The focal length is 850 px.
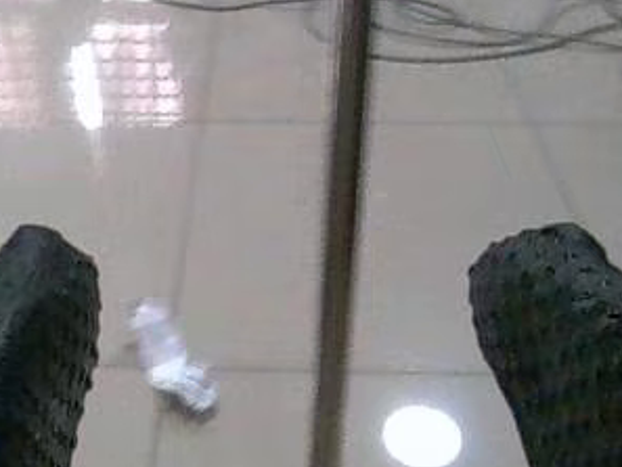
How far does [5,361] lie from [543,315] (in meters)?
0.052

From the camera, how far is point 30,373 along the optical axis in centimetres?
7.3

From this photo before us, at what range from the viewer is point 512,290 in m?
0.096

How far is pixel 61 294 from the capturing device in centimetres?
8.3

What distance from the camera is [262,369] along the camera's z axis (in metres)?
0.955

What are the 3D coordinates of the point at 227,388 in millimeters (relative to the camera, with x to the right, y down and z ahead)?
(-93, 169, 930)

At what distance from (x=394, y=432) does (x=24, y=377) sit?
0.860 metres

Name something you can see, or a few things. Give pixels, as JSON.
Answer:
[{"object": "dustpan handle", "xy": [336, 237]}]

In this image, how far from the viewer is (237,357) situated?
3.168ft

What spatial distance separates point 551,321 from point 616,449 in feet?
0.050

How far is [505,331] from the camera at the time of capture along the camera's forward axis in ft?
0.317

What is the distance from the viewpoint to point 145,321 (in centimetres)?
98.5

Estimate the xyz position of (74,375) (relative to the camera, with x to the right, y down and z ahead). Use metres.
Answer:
(-0.025, 0.015, 0.087)

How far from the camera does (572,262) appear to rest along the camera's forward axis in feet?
0.295
